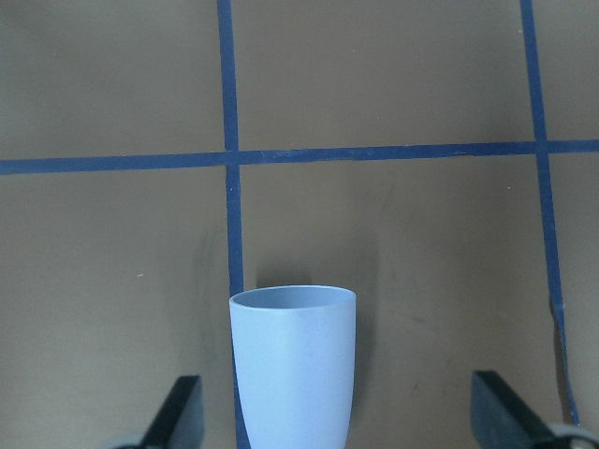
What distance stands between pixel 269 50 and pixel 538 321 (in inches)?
11.13

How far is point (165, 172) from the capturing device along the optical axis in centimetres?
30.8

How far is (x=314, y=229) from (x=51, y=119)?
0.658 ft

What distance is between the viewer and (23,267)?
29.6 centimetres

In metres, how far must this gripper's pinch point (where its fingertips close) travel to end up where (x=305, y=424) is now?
0.097

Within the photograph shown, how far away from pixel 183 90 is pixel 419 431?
0.976 ft

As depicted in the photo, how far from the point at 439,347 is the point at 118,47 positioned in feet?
1.039

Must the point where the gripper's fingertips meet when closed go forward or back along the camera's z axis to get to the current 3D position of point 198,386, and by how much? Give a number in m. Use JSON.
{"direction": "back", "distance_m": 0.020}

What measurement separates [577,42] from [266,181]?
0.879 feet

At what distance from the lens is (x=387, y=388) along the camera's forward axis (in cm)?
31.0

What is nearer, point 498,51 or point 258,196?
point 258,196

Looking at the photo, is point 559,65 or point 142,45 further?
point 559,65

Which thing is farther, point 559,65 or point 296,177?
point 559,65

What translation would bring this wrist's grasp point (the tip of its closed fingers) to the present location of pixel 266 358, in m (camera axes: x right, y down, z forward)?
(-0.031, 0.015, 0.079)

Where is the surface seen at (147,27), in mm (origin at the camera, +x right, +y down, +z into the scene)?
(-111, -144, 313)

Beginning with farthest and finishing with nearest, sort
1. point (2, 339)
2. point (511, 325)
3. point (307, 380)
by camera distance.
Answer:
point (511, 325) → point (2, 339) → point (307, 380)

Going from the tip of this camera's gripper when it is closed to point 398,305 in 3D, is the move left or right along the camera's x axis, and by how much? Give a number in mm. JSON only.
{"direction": "right", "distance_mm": 58}

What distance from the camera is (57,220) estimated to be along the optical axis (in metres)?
0.300

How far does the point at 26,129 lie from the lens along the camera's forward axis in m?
0.302

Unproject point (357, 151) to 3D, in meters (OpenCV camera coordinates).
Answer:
(0.041, -0.055, 0.320)

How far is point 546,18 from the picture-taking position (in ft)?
1.110

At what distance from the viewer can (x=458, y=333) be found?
12.48 inches

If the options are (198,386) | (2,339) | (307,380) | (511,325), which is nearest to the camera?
(198,386)

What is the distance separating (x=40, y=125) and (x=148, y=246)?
4.46 inches

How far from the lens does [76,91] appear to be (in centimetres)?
30.6

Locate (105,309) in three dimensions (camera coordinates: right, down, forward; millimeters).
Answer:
(-134, 57, 298)

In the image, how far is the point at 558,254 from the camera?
1.073 ft
